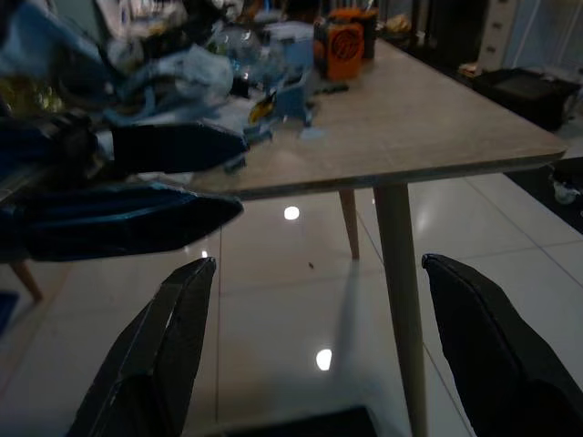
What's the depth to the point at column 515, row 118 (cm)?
42.9 cm.

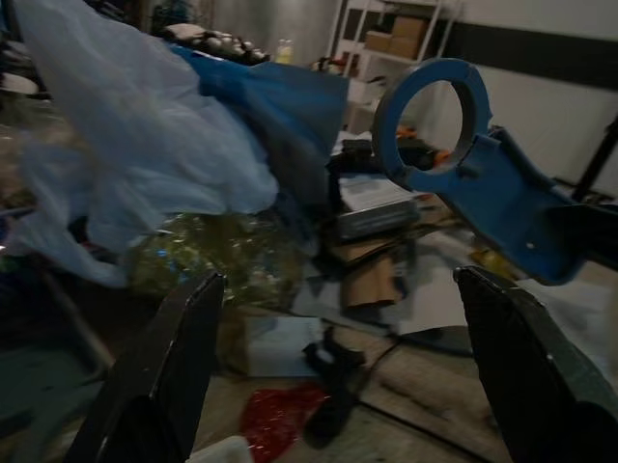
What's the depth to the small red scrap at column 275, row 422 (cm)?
21.7 cm.

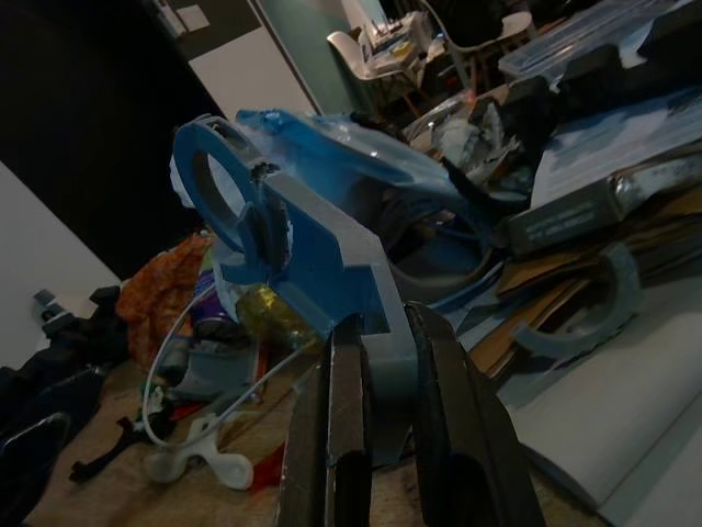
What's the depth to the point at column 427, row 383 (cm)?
7.8 cm.

